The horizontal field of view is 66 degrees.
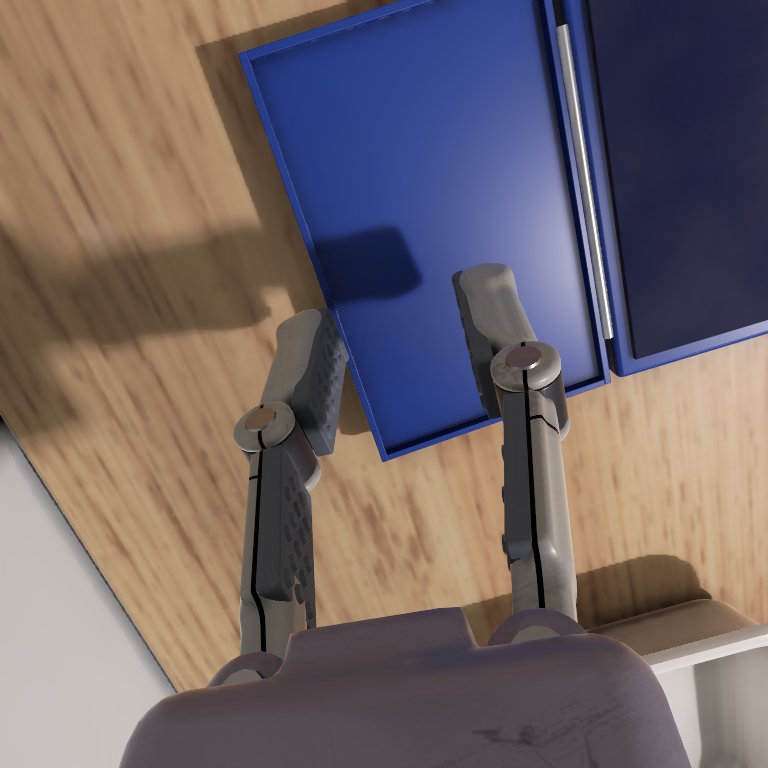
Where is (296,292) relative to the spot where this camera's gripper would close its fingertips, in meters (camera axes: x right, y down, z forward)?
(-0.028, -0.019, 0.037)

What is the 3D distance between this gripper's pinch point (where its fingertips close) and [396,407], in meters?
0.044

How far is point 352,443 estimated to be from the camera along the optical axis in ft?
0.615

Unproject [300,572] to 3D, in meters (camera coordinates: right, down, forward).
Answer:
(-0.013, 0.029, 0.091)

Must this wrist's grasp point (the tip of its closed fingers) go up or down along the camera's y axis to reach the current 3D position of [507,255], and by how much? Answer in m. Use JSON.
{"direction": "up", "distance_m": 0.028}

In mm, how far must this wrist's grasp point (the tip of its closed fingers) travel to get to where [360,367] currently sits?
37

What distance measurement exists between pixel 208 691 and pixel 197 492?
13.5 centimetres

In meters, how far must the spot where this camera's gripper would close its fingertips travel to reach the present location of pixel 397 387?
0.040

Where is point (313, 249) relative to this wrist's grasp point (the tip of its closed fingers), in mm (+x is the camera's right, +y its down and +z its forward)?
(-21, -27, 18)

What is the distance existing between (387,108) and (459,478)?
0.114m

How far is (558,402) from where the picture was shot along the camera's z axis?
102 mm

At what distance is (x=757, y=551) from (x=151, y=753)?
22.8 cm

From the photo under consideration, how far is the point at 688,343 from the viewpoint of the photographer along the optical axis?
0.170 m

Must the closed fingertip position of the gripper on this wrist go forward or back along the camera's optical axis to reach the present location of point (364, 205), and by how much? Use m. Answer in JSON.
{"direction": "forward", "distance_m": 0.019}

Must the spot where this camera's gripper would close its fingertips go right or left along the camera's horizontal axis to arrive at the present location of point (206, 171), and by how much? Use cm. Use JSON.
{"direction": "left", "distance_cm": 4.9}

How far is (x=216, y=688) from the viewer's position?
6.3 cm

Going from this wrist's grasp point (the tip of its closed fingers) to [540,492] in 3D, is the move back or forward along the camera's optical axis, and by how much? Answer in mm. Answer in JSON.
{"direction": "back", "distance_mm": 50}

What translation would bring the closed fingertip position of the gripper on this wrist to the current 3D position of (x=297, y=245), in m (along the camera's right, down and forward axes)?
(-0.027, -0.031, 0.032)

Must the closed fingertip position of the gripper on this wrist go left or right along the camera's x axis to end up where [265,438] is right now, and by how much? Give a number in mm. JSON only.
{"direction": "left", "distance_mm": 24}

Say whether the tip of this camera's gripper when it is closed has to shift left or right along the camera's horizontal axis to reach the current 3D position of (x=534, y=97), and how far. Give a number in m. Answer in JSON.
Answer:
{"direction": "right", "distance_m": 0.034}
